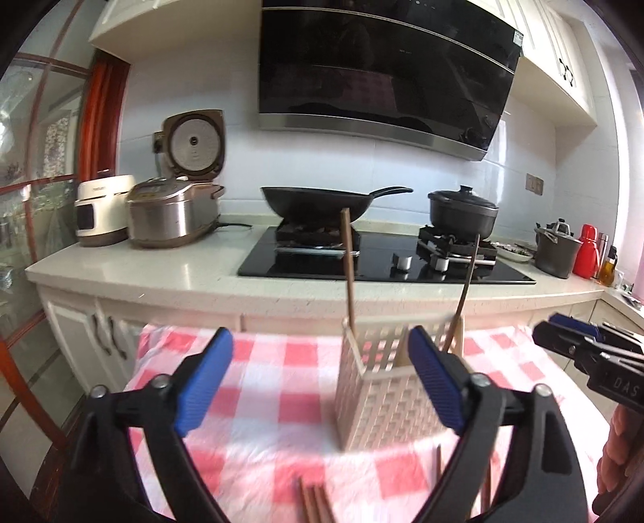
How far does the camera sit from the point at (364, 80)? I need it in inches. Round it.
about 25 inches
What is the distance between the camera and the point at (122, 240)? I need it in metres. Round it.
about 0.64 metres
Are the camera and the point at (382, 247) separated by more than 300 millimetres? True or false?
true
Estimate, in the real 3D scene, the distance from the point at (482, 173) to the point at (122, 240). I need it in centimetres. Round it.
about 151 centimetres
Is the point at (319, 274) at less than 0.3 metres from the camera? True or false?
false
